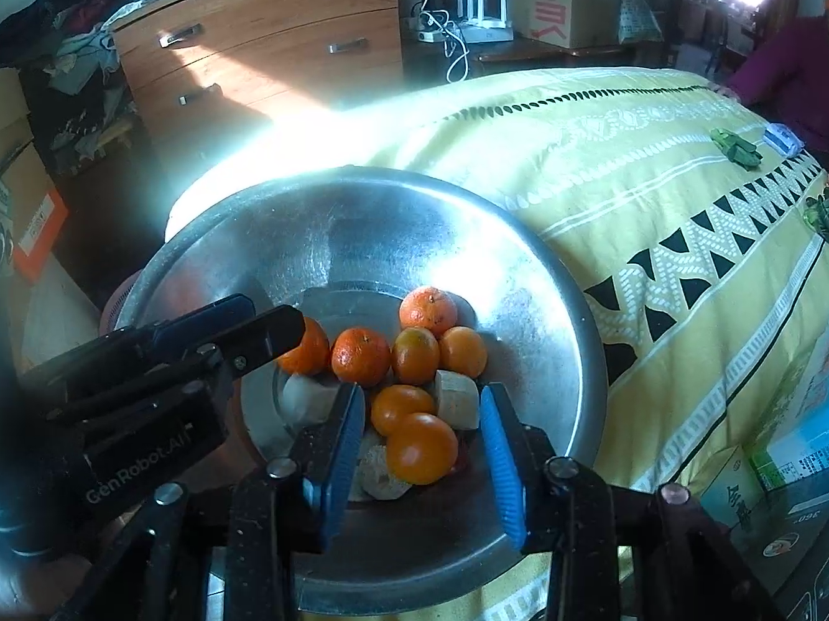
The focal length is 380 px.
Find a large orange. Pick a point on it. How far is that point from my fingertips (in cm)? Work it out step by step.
Where the fingertips would meet: at (419, 410), depth ≈ 12.9 cm
Large orange: at (361, 354), depth ≈ 23.5 cm
Forward = object depth - fingertip depth = 23.5 - 12.9 = 10.6 cm
Right of the fingertips ≈ -3.5 cm
Down from the fingertips ≈ -0.6 cm
Total distance = √(forward² + right² + down²) = √(10.6² + (-3.5)² + (-0.6)²) = 11.2 cm
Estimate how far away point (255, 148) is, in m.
0.451
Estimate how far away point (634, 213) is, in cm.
36.5
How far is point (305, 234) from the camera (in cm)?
28.1
